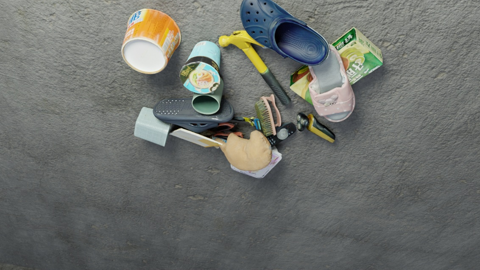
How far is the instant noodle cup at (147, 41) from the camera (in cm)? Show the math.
Edges: (150, 8), (150, 74)
Physical size across the line of sight ≈ 17.5 cm
Size in the image = 74 - 8 = 66 px
Focal length ≈ 390 px
Depth = focal length * physical size / size in the image = 390 * 17.5 / 66 = 103.4 cm
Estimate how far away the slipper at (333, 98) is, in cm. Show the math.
Edges: (328, 45), (352, 111)
Physical size across the line of sight ≈ 19.0 cm
Size in the image = sqrt((352 - 328)^2 + (111 - 45)^2) = 70 px
Depth = focal length * physical size / size in the image = 390 * 19.0 / 70 = 105.9 cm
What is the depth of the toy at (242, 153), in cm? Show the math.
Edges: (220, 149), (271, 149)
Physical size across the line of sight ≈ 17.1 cm
Size in the image = 271 - 220 = 51 px
Depth = focal length * physical size / size in the image = 390 * 17.1 / 51 = 130.8 cm
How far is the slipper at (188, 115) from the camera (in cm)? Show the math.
Edges: (153, 113), (233, 116)
Physical size across the line of sight ≈ 25.6 cm
Size in the image = sqrt((233 - 153)^2 + (116 - 113)^2) = 80 px
Depth = focal length * physical size / size in the image = 390 * 25.6 / 80 = 124.8 cm
